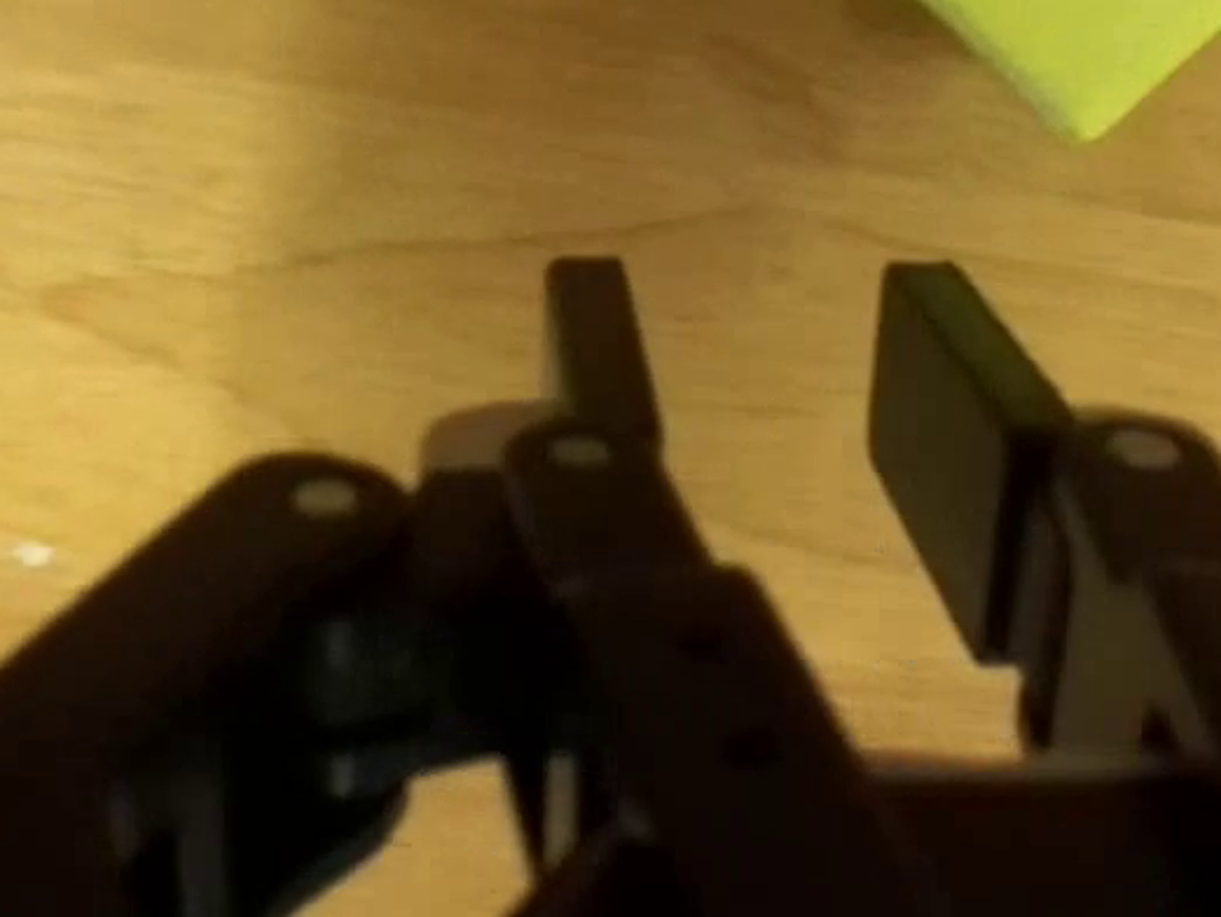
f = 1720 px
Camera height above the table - 0.217 m
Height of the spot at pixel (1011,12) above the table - 0.030 m
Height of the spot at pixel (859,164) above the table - 0.000 m
